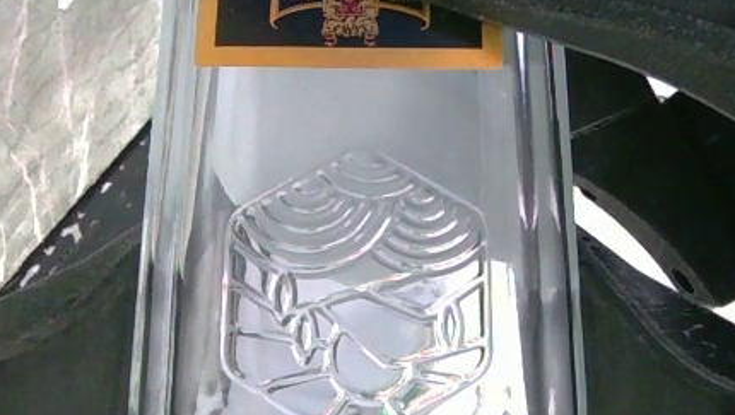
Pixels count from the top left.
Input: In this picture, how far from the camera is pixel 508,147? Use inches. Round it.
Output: Roughly 4in from the viewpoint.
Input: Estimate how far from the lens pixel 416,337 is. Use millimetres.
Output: About 98mm.
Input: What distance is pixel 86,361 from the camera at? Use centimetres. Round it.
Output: Approximately 9cm.
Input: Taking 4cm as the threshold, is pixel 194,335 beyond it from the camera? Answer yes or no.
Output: Yes
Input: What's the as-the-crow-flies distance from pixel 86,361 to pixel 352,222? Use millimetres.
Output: The distance is about 37mm.
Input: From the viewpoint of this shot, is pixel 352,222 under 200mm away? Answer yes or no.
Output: Yes
